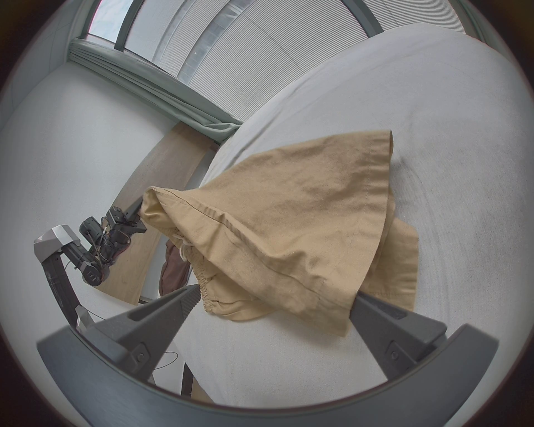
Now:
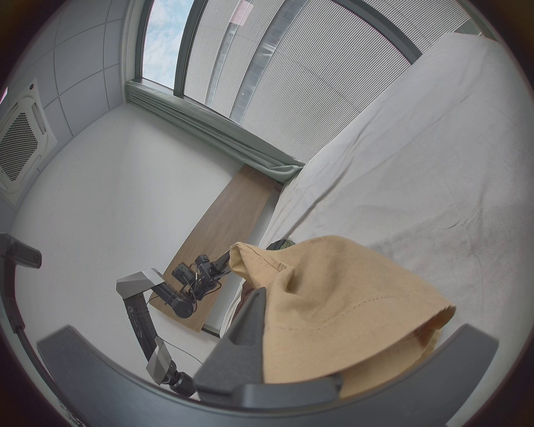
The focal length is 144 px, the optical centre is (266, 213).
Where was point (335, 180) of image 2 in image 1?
[262, 129]
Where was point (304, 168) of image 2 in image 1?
[241, 126]
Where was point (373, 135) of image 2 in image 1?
[308, 87]
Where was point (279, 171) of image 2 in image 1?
[214, 129]
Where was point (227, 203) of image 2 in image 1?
[156, 162]
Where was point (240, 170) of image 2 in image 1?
[174, 128]
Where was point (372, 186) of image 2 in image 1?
[293, 126]
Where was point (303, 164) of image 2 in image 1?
[241, 123]
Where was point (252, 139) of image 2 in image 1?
[189, 93]
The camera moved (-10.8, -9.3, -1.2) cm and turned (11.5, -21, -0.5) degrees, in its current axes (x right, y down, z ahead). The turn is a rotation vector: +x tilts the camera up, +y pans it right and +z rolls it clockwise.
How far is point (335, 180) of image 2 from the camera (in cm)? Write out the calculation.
Match in image 1: (262, 129)
Lens distortion: too large to triangulate
Depth by eye ≈ 60.2 cm
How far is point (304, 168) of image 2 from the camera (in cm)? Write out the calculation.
Match in image 1: (241, 126)
Lens distortion: too large to triangulate
Depth by eye ≈ 121.5 cm
